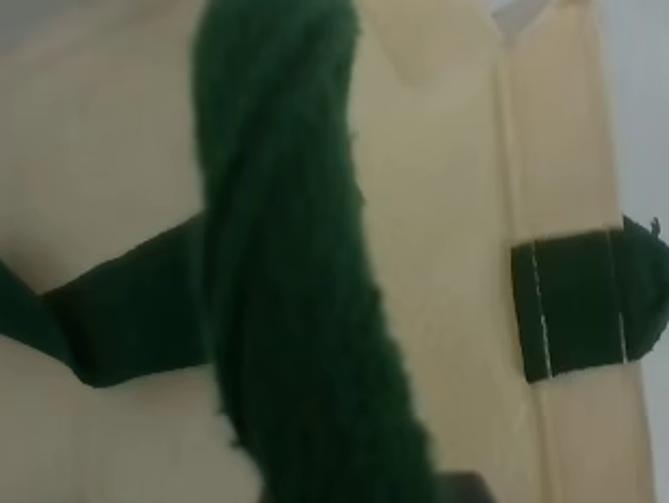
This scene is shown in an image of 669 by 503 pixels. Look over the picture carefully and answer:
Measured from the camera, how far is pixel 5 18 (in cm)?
48.9

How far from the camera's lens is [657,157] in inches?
20.77

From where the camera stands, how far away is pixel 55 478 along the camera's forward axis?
16.77 inches

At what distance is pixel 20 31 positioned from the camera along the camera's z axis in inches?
19.25

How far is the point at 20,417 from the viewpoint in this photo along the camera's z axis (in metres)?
0.433

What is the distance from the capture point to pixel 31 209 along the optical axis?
0.441 metres

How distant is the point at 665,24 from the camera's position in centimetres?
54.2

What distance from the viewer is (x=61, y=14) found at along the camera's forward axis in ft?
1.501

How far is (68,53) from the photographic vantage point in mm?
452
